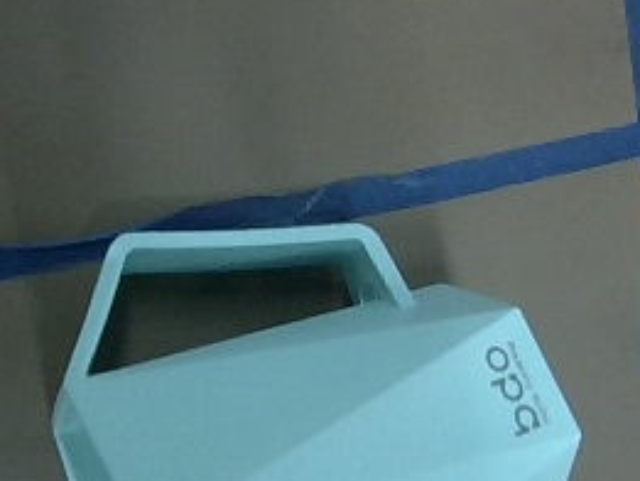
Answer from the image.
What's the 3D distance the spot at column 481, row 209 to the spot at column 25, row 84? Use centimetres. 12.9
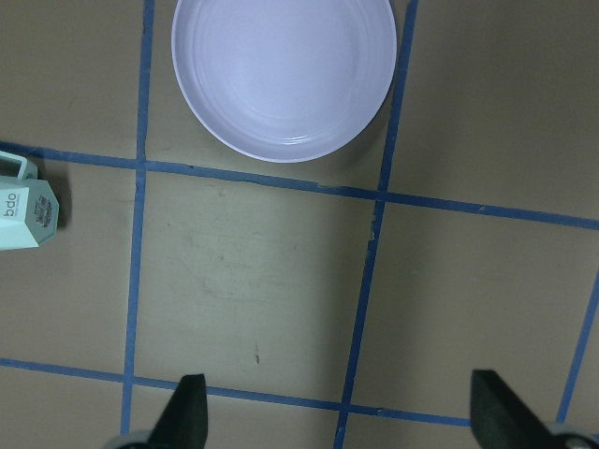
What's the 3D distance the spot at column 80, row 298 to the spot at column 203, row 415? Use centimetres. 38.0
